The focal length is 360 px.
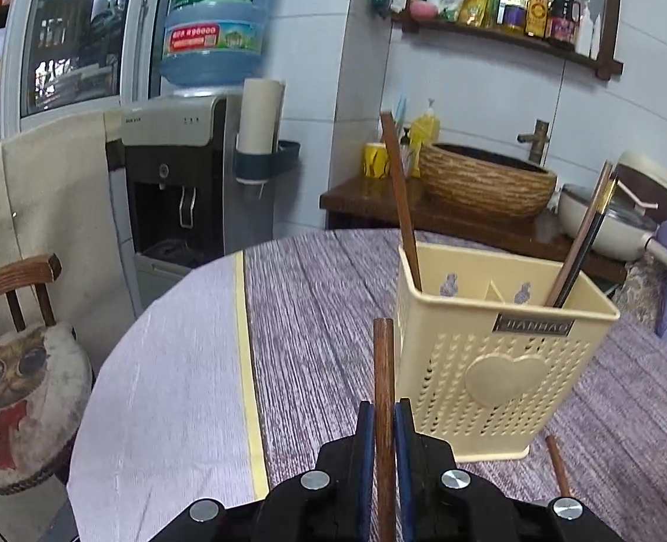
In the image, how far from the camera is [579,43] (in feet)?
2.466

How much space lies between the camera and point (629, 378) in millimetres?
327

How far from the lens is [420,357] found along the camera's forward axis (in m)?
0.193

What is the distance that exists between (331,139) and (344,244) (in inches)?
16.22

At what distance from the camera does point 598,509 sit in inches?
7.30

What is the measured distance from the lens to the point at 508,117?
3.352 feet

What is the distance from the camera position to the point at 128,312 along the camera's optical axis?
3.097ft

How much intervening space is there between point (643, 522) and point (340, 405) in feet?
0.991

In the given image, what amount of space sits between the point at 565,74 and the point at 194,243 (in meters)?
1.227

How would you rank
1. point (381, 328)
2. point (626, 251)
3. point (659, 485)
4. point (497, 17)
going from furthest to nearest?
point (497, 17) → point (626, 251) → point (659, 485) → point (381, 328)

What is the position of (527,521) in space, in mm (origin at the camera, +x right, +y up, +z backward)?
(40, -53, -55)

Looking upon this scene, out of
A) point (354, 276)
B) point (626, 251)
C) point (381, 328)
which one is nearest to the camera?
point (381, 328)

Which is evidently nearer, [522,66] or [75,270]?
[75,270]

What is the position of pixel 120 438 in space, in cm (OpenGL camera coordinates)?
(-18.6, -13.1, -24.3)

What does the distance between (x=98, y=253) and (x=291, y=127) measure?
1.980ft

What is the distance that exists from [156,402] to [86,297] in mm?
706

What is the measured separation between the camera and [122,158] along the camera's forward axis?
2.630 ft

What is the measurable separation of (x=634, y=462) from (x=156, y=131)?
0.994 meters

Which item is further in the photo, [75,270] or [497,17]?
[497,17]

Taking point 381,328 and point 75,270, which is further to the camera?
point 75,270

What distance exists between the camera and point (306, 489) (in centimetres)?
6.8

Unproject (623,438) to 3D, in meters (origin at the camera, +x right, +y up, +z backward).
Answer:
(0.292, -0.163, -0.247)

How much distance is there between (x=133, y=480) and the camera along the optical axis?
211 millimetres
